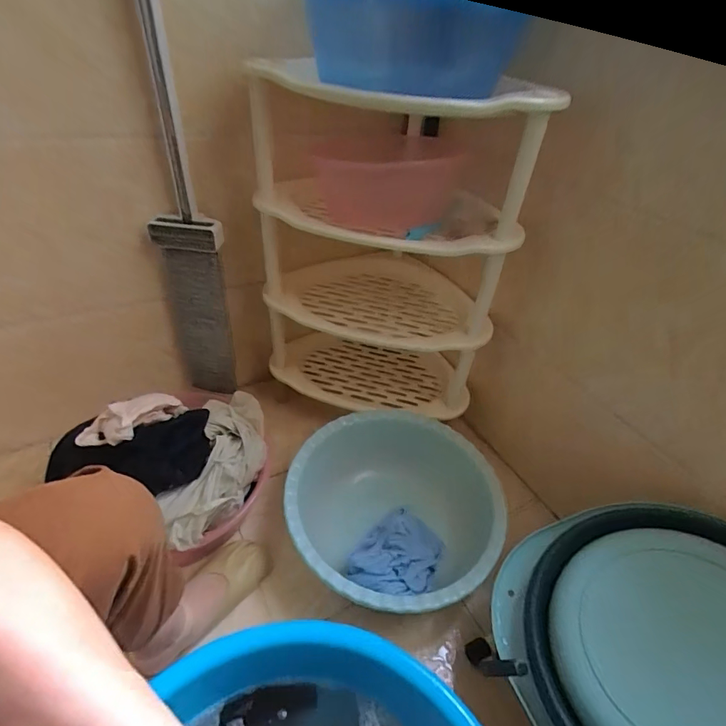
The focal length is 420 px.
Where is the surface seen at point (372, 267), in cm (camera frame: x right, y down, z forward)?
(2.2, -22.3, 98.5)

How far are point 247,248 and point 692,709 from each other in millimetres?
886

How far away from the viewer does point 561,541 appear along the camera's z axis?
601mm

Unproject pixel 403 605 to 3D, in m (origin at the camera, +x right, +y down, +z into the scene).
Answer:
(0.057, 0.342, 0.596)

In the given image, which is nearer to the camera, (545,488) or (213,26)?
(213,26)

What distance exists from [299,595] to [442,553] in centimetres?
26.2

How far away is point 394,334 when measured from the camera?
2.755 feet

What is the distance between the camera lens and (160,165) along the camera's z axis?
686mm

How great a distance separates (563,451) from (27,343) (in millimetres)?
1008

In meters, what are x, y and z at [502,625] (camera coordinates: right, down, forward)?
(0.194, 0.364, 0.588)

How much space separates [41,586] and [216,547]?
1.762 feet

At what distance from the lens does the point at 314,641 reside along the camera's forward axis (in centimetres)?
52.0

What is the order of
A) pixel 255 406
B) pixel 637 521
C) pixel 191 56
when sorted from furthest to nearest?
pixel 255 406 → pixel 191 56 → pixel 637 521

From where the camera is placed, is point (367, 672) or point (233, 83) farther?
point (233, 83)

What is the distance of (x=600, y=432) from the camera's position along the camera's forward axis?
2.466 feet

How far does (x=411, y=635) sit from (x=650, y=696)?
1.108ft

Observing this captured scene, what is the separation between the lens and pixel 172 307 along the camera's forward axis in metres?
0.84

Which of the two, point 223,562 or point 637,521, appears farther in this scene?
point 223,562

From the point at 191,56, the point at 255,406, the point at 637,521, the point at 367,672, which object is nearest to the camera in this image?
the point at 367,672

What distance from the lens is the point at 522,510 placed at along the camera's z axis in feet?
2.77

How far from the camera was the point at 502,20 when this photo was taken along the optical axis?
0.69 meters

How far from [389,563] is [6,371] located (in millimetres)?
755

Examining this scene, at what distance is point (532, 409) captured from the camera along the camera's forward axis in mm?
864
